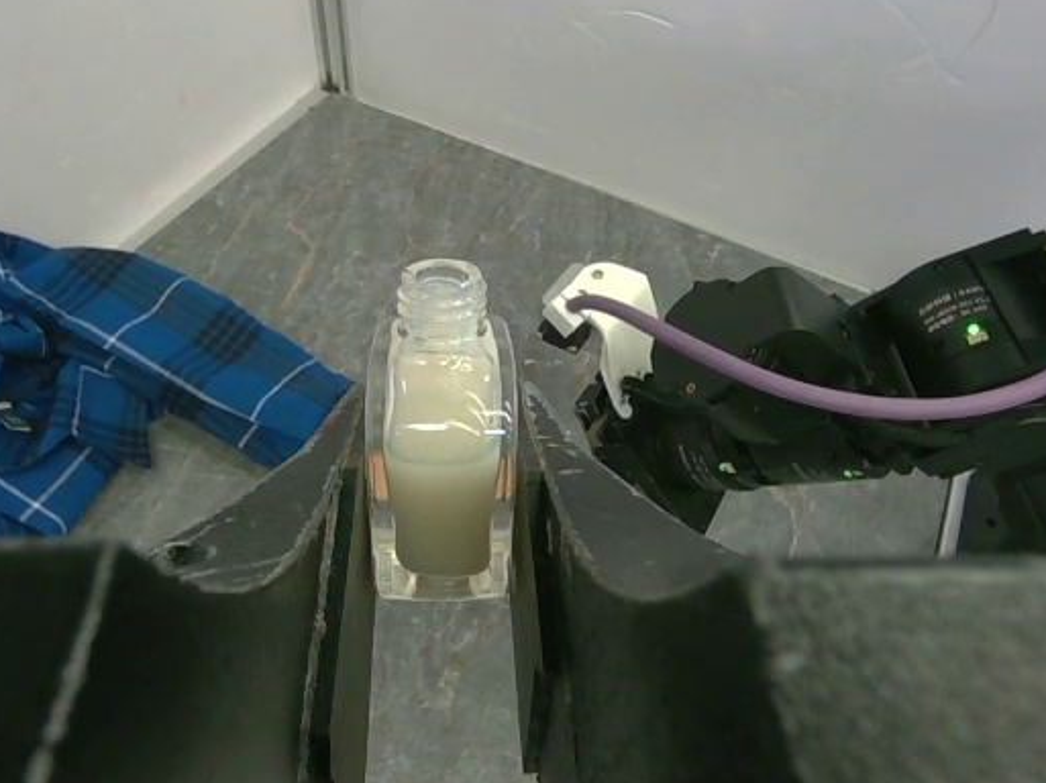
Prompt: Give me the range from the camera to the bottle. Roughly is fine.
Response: 0.11 m

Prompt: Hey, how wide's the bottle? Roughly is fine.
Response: 0.02 m

